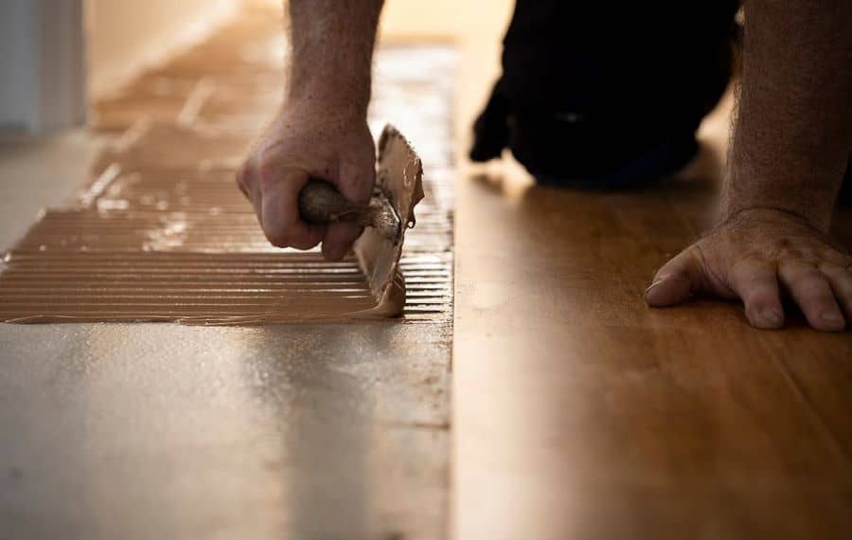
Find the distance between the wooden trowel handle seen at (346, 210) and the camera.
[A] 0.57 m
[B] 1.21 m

B

